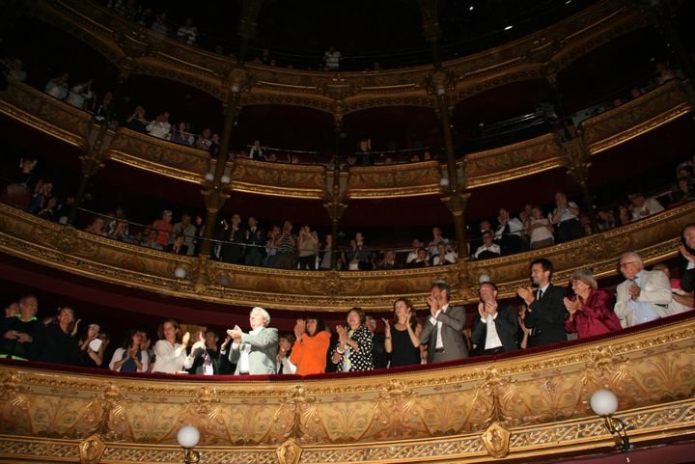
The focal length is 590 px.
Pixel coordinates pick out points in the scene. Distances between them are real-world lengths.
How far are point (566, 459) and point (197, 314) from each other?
9540mm

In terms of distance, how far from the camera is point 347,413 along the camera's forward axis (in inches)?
258

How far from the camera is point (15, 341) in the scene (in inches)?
293

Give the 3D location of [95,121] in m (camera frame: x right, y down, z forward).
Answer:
(-6.43, -2.83, 15.02)

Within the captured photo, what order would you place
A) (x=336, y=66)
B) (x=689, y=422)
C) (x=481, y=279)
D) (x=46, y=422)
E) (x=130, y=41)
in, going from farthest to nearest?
(x=336, y=66) → (x=130, y=41) → (x=481, y=279) → (x=46, y=422) → (x=689, y=422)

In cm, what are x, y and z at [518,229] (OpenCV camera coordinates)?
(418, -7, 1440)

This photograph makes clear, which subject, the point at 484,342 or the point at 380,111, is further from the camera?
the point at 380,111

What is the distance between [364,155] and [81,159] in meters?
7.64

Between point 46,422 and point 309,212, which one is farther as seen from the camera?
point 309,212

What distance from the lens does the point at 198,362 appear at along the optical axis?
8.33m

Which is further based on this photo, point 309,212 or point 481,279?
point 309,212

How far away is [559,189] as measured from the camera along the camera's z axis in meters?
16.2

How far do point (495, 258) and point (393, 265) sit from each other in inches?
100.0

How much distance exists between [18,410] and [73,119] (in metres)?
10.1

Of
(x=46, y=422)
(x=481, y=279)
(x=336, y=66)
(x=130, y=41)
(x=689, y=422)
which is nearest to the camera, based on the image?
(x=689, y=422)

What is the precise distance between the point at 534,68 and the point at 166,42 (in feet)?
34.2

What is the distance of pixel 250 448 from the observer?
21.6ft

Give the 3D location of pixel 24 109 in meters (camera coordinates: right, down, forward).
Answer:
(-7.67, -2.91, 14.01)

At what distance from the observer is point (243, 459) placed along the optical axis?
6.53m

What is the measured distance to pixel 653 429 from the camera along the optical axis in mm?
5113

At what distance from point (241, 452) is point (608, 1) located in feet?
49.0

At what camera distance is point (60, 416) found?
21.7ft

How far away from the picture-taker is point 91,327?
938cm
